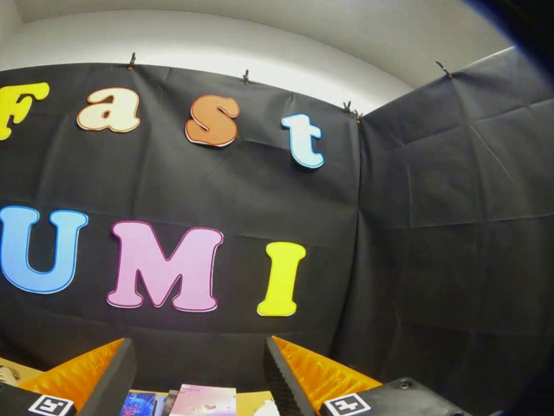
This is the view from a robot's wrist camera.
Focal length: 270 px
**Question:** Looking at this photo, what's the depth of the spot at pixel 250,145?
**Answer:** 964 mm

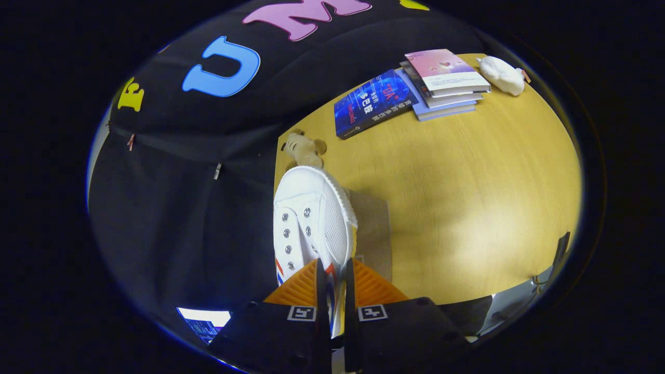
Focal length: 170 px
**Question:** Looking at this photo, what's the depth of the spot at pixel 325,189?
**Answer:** 141 mm

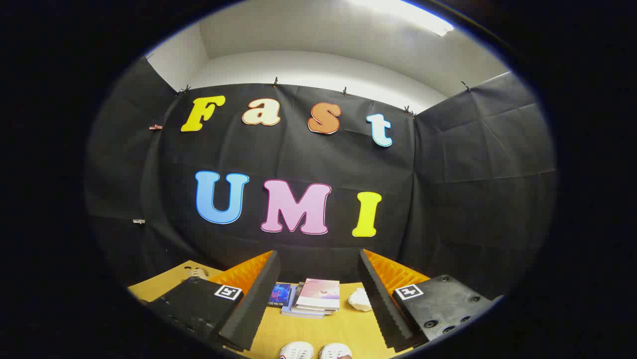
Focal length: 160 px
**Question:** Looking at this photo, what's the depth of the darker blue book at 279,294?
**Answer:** 510 mm

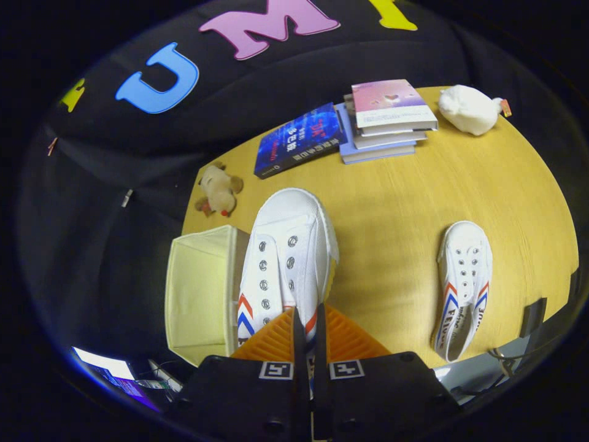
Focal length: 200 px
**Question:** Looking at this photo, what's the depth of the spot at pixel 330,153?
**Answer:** 460 mm

